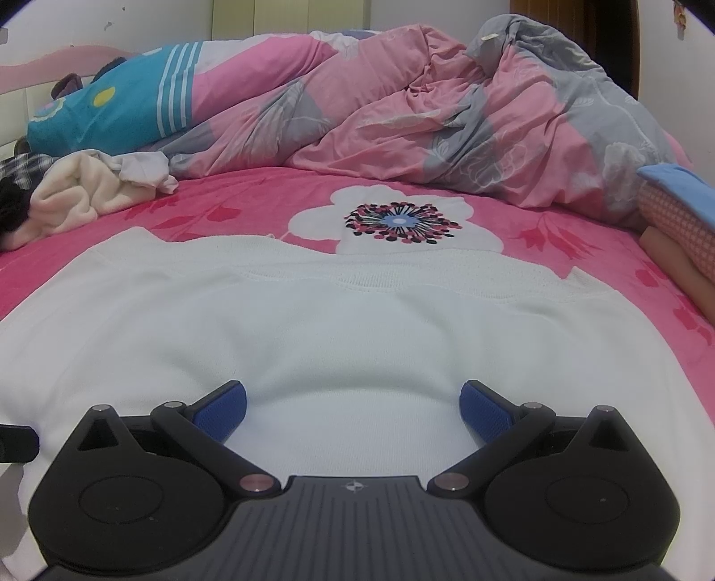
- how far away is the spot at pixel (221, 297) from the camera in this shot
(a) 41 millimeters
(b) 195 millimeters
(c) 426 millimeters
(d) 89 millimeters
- b
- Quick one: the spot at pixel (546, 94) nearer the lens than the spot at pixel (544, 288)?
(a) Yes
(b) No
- b
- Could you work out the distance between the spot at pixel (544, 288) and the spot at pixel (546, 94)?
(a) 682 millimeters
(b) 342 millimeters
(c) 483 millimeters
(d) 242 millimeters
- c
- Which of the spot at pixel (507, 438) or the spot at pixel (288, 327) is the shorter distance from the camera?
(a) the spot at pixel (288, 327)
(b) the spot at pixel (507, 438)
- b
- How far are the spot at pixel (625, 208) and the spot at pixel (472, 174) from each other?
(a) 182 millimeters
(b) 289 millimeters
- b
